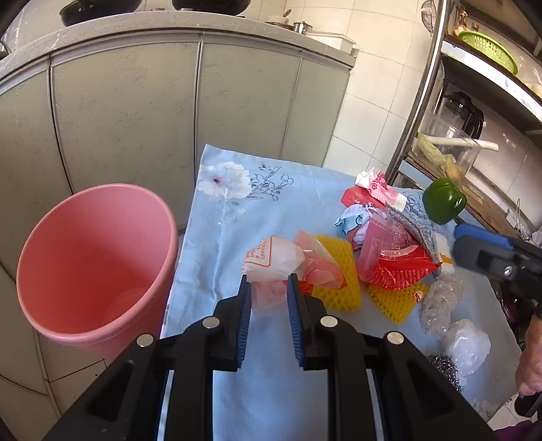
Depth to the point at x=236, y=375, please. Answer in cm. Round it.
Close to 13cm.

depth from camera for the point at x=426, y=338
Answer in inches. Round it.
7in, roughly.

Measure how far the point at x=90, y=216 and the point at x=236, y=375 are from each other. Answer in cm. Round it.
It comes to 30cm.

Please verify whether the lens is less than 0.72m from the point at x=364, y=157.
no

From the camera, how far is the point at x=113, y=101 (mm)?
367mm or so.

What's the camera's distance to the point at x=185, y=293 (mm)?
Close to 165mm.

